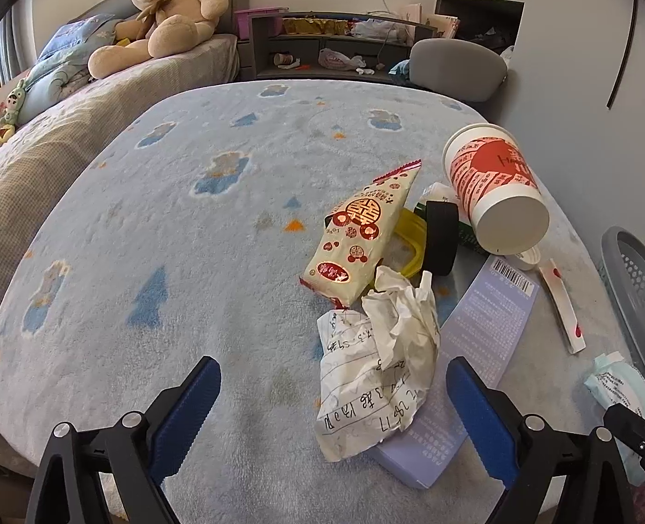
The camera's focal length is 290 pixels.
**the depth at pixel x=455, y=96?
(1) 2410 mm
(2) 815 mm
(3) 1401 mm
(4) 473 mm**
2

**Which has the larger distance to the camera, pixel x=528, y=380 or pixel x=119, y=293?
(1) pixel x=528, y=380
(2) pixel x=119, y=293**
2

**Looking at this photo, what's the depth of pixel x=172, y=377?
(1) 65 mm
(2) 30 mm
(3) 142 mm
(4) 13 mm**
3

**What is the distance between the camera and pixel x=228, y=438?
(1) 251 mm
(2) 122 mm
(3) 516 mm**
2

